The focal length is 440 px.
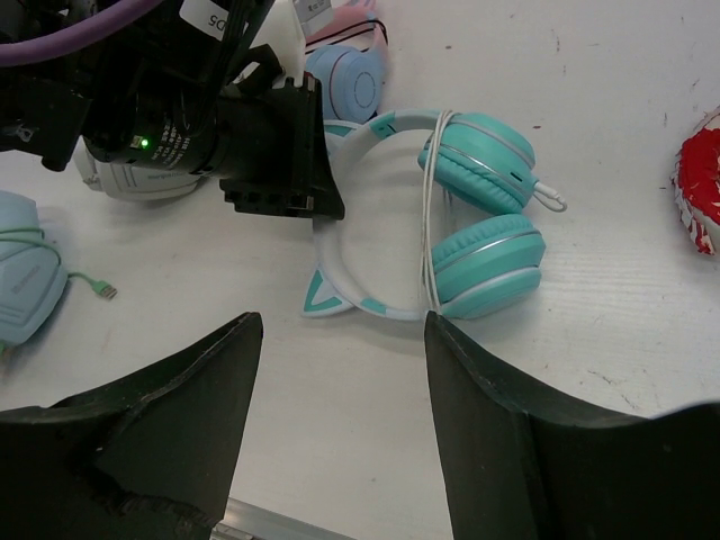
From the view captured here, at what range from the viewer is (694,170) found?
1.013ft

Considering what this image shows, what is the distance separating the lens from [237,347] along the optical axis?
0.124 metres

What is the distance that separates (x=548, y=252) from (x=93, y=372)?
17.58 inches

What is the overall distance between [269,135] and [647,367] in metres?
0.295

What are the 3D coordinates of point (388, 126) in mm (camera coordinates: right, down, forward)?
(23, -122, 359)

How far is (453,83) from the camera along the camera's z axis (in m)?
0.454

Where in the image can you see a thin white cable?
(428, 214)

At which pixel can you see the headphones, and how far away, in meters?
(338, 275), 0.363 meters

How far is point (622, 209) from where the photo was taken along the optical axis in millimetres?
345

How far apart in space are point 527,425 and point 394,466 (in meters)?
0.282

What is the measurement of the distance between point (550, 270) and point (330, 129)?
247mm

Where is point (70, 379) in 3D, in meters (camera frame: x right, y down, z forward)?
(-0.299, 0.106, 0.449)

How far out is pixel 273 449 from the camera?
35.3 cm

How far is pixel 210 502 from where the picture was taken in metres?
0.104

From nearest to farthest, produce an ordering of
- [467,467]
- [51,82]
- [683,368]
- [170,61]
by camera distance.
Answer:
[467,467], [51,82], [170,61], [683,368]

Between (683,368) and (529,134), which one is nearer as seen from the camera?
(683,368)

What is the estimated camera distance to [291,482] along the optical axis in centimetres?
33.8

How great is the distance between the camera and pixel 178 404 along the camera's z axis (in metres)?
0.085

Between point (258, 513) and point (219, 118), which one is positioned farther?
point (258, 513)
